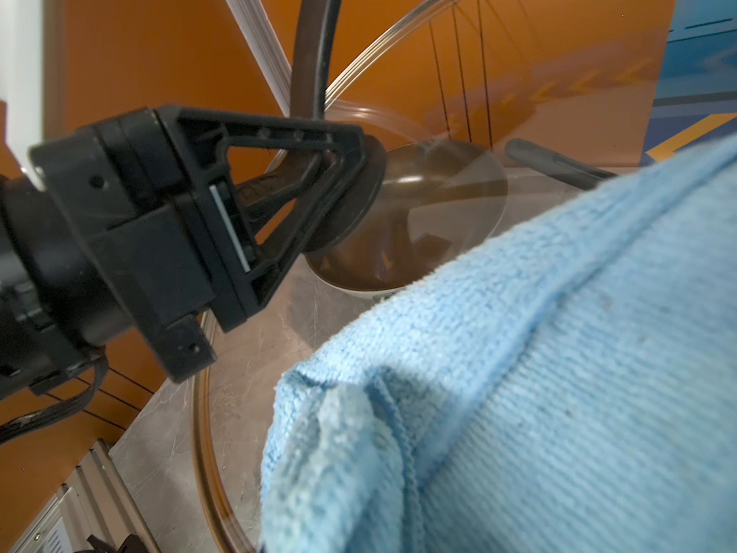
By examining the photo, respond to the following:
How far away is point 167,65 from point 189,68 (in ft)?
0.128

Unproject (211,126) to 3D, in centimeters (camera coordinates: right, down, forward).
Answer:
(-4.6, -4.0, 9.1)

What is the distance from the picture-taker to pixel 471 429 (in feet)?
0.252

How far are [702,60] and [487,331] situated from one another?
0.558 metres

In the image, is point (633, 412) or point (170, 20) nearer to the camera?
point (633, 412)

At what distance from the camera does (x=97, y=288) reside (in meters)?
0.088

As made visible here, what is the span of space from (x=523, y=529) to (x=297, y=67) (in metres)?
0.151

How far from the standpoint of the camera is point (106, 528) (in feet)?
1.459

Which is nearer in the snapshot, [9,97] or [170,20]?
[9,97]

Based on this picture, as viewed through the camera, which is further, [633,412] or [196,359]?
[196,359]

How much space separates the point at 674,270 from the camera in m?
0.074

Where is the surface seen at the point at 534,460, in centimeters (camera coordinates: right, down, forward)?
(3.3, 3.4, 7.1)

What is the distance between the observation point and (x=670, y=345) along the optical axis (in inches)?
2.76

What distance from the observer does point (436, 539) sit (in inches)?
2.88

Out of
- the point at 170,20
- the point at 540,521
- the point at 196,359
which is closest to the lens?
the point at 540,521

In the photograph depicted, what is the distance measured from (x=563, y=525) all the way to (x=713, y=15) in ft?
1.838

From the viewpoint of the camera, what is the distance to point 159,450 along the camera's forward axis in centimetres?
50.0

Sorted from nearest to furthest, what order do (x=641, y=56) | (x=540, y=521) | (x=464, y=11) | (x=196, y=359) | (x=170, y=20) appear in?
(x=540, y=521) → (x=196, y=359) → (x=641, y=56) → (x=464, y=11) → (x=170, y=20)

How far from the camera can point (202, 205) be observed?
3.45 inches

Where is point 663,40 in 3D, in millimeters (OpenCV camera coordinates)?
(340, -257, 434)

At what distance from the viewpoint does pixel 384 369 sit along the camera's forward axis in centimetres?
8.5

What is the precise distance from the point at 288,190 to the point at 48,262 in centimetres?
7.9

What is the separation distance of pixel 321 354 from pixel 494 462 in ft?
0.169
